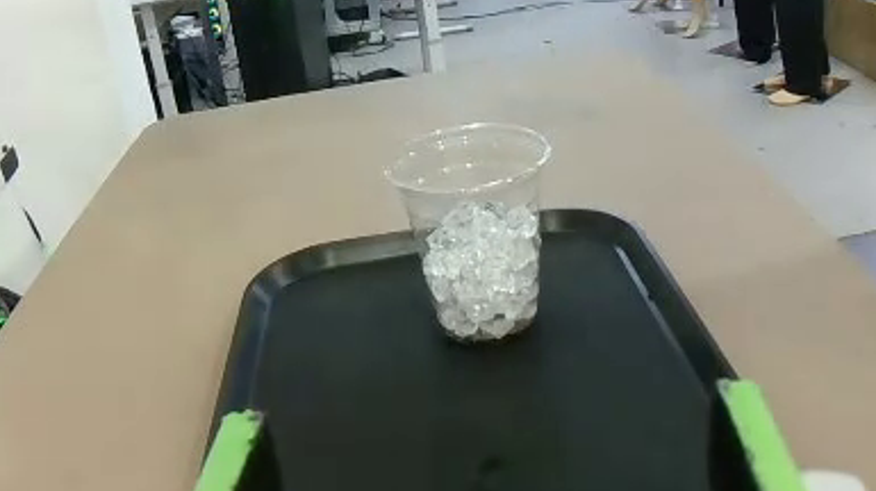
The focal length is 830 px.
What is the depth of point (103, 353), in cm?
50.0
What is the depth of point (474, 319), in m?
0.438
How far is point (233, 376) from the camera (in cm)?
43.8
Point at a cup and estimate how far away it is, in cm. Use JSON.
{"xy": [474, 232], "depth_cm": 42.2}
